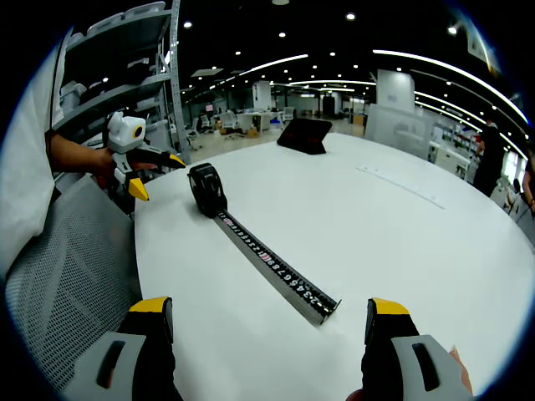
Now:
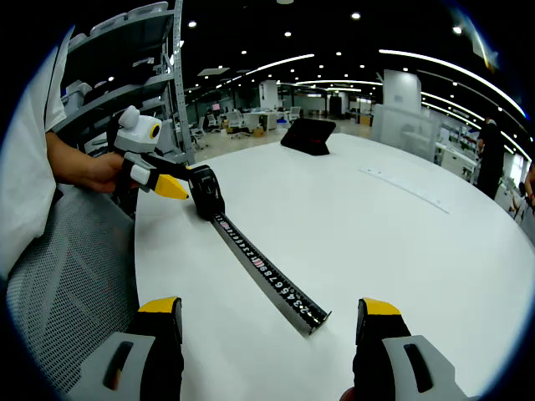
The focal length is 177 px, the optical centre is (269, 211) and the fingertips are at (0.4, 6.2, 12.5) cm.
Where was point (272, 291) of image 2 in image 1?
[280, 284]
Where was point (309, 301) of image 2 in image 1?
[319, 291]
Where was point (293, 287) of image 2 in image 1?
[302, 279]
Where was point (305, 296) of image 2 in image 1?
[314, 287]
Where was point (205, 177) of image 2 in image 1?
[207, 175]
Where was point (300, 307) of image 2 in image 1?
[310, 297]
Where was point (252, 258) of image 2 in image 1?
[259, 253]
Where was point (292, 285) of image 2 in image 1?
[300, 277]
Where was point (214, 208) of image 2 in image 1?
[216, 205]
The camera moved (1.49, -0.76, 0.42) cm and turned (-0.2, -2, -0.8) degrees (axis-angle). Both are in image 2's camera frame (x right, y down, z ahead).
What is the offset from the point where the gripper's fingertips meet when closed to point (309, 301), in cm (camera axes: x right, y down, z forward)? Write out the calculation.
Same point in image 1: (319, 291)
Lens distortion: large, but it has little effect on this depth
Without the rotation = (319, 291) rotated by (0.2, 2, 0.8) degrees = (325, 292)
Parallax in x = 325 - 309 = 16 px
Pixels from centre = 325 - 269 = 56 px
Depth = (focal length * move right - pixels from centre * move ahead) / parallax = (177 * 1.49 - 56 * 0.42) / 16 = (263.73 - 23.52) / 16 = 240.21 / 16 = 15.0 cm
Right of the camera ≈ 3.8 cm
Down from the camera ≈ 8.5 cm
Offset = (right, down, depth) - fingertips = (3.8, 8.5, 15.0) - (0.4, 6.2, 12.5) = (3.4, 2.3, 2.5) cm
Would the fingertips close on that exact spot? no
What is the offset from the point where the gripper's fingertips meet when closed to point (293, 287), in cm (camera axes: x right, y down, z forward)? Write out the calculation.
Same point in image 1: (302, 279)
Lens distortion: small
Without the rotation = (302, 279) rotated by (0.2, 2, 0.8) degrees = (307, 279)
Parallax in x = 307 - 293 = 14 px
Pixels from centre = 307 - 269 = 38 px
Depth = (focal length * move right - pixels from centre * move ahead) / parallax = (177 * 1.49 - 38 * 0.42) / 14 = (263.73 - 15.96) / 14 = 247.77 / 14 = 17.7 cm
Right of the camera ≈ 2.6 cm
Down from the camera ≈ 8.1 cm
Offset = (right, down, depth) - fingertips = (2.6, 8.1, 17.7) - (0.4, 6.2, 12.5) = (2.2, 1.9, 5.2) cm
Would the fingertips close on that exact spot? no
